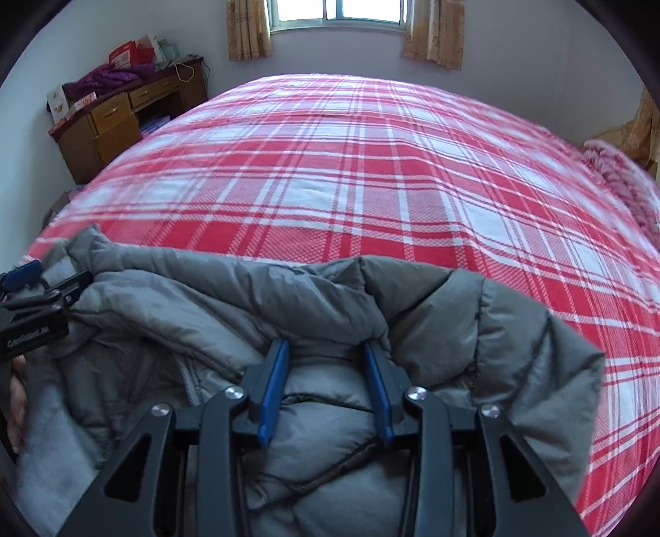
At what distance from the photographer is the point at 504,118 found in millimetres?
534

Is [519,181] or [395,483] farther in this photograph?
[519,181]

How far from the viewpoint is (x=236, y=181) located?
231mm

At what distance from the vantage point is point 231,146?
0.289 meters

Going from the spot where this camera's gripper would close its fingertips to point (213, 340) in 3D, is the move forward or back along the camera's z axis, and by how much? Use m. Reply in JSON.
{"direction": "back", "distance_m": 0.025}

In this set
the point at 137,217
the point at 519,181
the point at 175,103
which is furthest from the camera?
the point at 175,103

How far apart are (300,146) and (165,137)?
1.015 feet

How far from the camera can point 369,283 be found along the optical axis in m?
0.123

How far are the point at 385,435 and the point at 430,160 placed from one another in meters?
0.282

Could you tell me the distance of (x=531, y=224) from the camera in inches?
7.47

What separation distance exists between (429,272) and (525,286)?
0.098 meters

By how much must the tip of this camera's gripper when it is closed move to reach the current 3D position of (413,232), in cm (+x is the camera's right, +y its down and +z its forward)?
(6.8, -7.4, 5.1)

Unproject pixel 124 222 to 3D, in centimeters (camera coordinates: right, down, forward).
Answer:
(-20.8, -6.3, 20.2)

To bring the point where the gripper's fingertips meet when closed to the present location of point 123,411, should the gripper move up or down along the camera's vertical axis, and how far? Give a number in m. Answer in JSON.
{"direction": "down", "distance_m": 0.036}

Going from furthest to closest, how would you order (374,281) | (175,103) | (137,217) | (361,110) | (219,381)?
(175,103)
(361,110)
(137,217)
(374,281)
(219,381)

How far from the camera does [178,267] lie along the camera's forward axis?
12.6cm

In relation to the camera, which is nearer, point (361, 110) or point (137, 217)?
point (137, 217)

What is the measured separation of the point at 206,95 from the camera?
1482mm

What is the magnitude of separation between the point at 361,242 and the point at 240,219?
9.9 centimetres

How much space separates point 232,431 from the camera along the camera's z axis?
0.061 metres

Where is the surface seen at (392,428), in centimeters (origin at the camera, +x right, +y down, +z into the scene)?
(2.2, 4.6, 6.8)

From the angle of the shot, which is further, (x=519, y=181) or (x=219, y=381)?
(x=519, y=181)

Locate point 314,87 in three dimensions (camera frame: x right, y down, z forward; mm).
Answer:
(-19, -549, 559)

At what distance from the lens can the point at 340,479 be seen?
0.072m

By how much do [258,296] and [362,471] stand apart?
3.49 inches

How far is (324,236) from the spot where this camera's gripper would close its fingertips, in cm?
8.7

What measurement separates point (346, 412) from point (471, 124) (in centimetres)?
58.5
